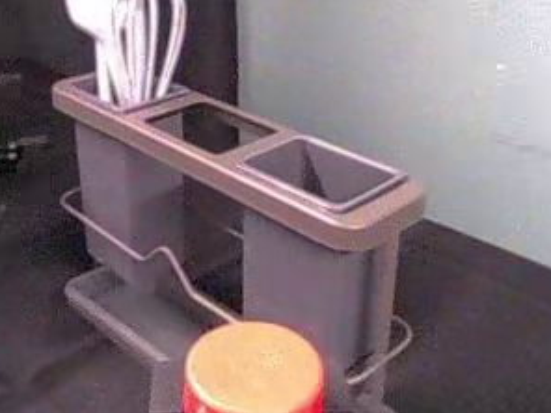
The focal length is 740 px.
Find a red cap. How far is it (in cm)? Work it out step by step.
Position in the image: (255, 374)
Opposite edges: (185, 410), (321, 410)
Span in pixels = 321 − 185 = 136 px
Physical span ≈ 2.3 cm
Depth = focal length × physical span / span in pixels = 740 × 2.3 / 136 = 12.5 cm
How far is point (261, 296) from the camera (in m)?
0.361
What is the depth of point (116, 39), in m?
0.430
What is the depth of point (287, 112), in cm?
110.1
